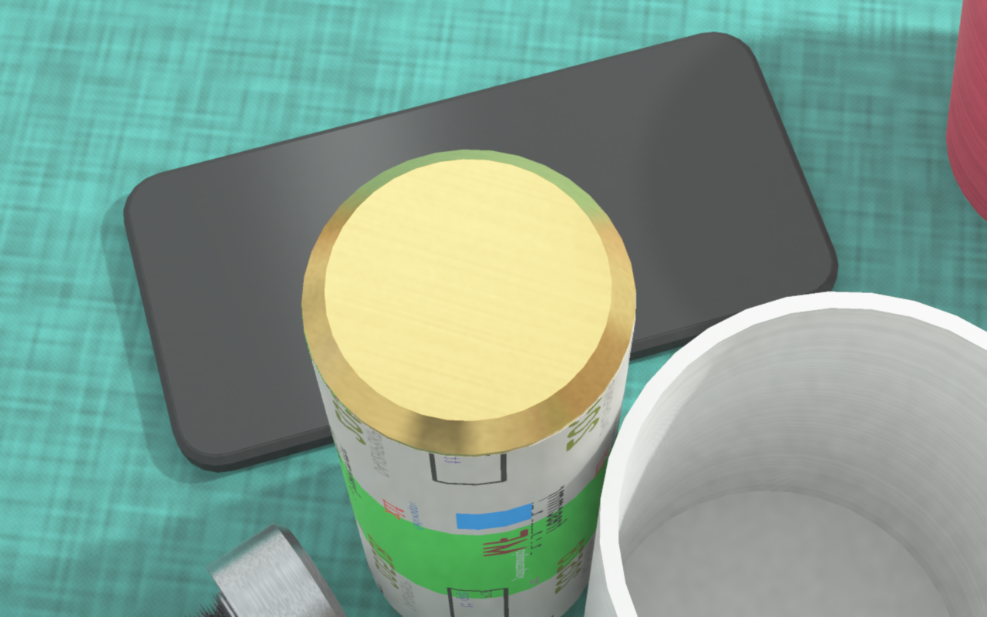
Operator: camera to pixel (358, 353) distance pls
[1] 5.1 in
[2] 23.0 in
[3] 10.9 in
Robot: [3] 10.9 in
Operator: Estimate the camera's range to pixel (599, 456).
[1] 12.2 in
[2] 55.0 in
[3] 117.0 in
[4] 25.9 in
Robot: [1] 12.2 in
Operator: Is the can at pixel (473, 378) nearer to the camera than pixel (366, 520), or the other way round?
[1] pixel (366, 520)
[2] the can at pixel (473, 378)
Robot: [2] the can at pixel (473, 378)
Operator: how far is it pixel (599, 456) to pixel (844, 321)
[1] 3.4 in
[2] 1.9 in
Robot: [2] 1.9 in
